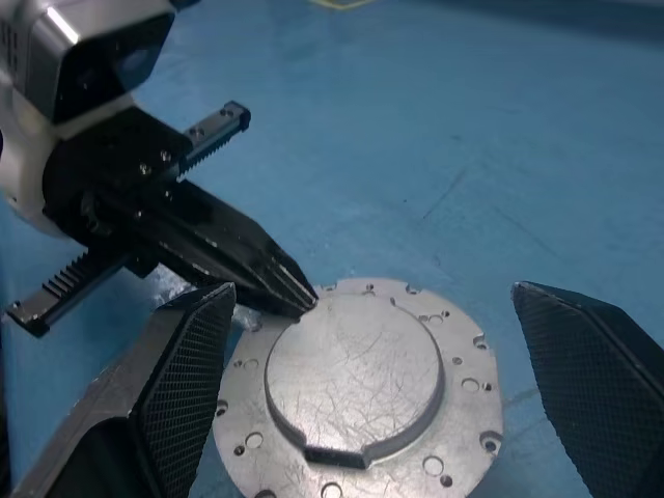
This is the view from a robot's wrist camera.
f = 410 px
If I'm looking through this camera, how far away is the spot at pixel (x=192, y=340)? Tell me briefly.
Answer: It's about 76 millimetres away.
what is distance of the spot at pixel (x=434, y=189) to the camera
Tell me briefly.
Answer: Looks like 267 millimetres.
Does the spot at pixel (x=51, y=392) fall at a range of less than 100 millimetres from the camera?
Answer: nope
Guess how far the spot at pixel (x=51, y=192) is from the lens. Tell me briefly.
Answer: It's roughly 147 millimetres from the lens.
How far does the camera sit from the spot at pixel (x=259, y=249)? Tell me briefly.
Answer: Somewhere near 149 millimetres.
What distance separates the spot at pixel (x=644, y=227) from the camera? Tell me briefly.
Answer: Looks like 225 millimetres.
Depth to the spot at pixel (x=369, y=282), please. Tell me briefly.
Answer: Somewhere near 158 millimetres.
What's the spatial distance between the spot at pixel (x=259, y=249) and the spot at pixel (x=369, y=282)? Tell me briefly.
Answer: roughly 44 millimetres
